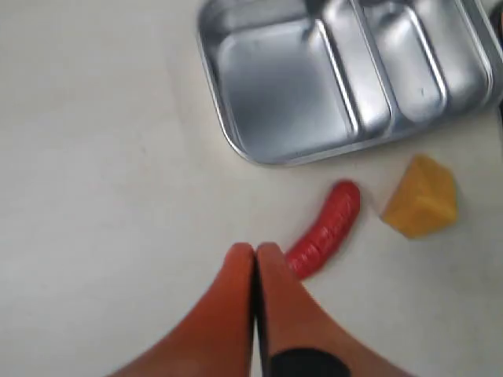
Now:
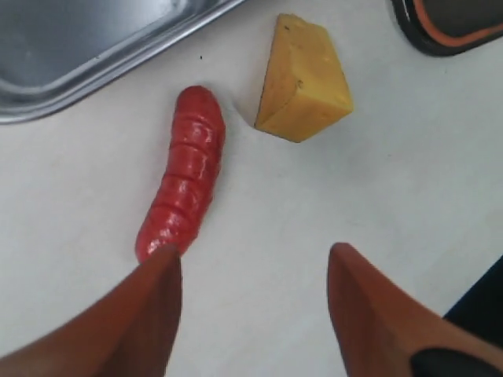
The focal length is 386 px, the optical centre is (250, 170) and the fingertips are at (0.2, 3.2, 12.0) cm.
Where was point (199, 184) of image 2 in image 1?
[334, 237]
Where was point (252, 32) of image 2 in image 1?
[394, 160]
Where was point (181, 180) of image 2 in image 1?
[325, 229]
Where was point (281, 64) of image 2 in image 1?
[410, 181]
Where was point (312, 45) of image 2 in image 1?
[436, 176]
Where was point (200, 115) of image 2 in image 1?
[348, 196]
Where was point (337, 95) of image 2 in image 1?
[446, 208]
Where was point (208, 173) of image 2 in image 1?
[342, 232]
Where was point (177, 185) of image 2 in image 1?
[320, 231]
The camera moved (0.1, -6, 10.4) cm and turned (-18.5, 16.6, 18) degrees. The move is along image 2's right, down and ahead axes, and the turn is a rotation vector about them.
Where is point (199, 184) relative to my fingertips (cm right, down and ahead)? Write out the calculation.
Same point in image 1: (334, 237)
Lens distortion: small
Without the rotation = (334, 237) rotated by (18.5, -16.6, -18) degrees = (218, 101)
Shift in y = 101 - 184 = -83 px
Pixels from centre = 101 - 170 = -69 px
Depth = (focal length · move down - pixels from centre · move ahead) / shift = (386 · (-6) - (-69) · 10.4) / (-83) = (-2316 - (-717.6)) / (-83) = -1598.4 / (-83) = 19.3 cm
Right of the camera = (x - centre x) · depth / focal length = (199 - 250) · 19.3 / 386 = -2.6 cm
Down from the camera = (y - centre y) · depth / focal length = (184 - 170) · 19.3 / 386 = 0.7 cm
Offset = (right, down, depth) - fingertips = (-2.6, 0.7, 19.3) - (0.2, 3.2, 12.0) = (-2.8, -2.5, 7.3) cm
Between the fingers? no
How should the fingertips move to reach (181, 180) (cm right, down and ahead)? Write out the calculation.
Same point in image 1: (325, 229)
Lens distortion: small
Without the rotation = (325, 229) rotated by (18.5, -16.6, -18) degrees = (208, 96)
Shift in y = 96 - 180 = -84 px
Pixels from centre = 96 - 170 = -74 px
Depth = (focal length · move down - pixels from centre · move ahead) / shift = (386 · (-6) - (-74) · 10.4) / (-84) = (-2316 - (-769.6)) / (-84) = -1546.4 / (-84) = 18.4 cm
Right of the camera = (x - centre x) · depth / focal length = (181 - 250) · 18.4 / 386 = -3.3 cm
Down from the camera = (y - centre y) · depth / focal length = (180 - 170) · 18.4 / 386 = 0.5 cm
Offset = (right, down, depth) - fingertips = (-3.3, 0.5, 18.4) - (0.2, 3.2, 12.0) = (-3.5, -2.7, 6.4) cm
Between the fingers? no
